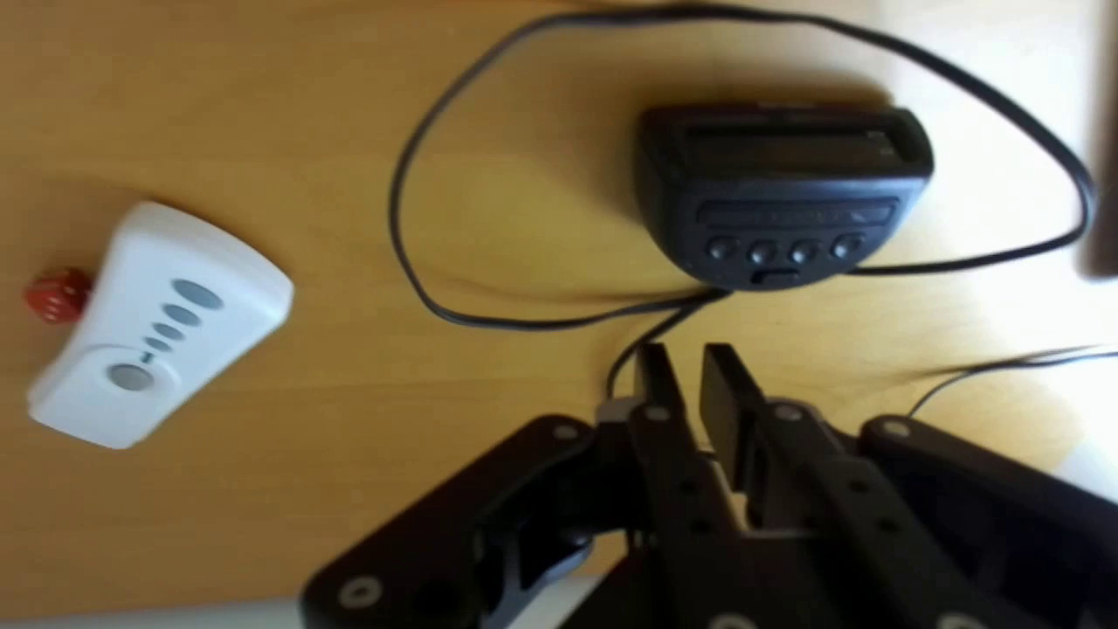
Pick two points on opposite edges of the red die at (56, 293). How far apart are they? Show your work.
Actual size: about 2.3 cm
Edges: (45, 320), (68, 266)
Apparent size = sqrt((68 - 45)^2 + (320 - 266)^2) = 59 px
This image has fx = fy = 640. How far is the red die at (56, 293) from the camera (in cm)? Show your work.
Depth = focal length * actual size / apparent size = 640 * 2.3 / 59 = 24.9 cm
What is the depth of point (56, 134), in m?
0.211
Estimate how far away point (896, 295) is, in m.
0.299
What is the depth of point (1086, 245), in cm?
28.8
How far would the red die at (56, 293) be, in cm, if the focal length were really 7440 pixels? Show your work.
Depth = focal length * actual size / apparent size = 7440 * 2.3 / 59 = 290.0 cm
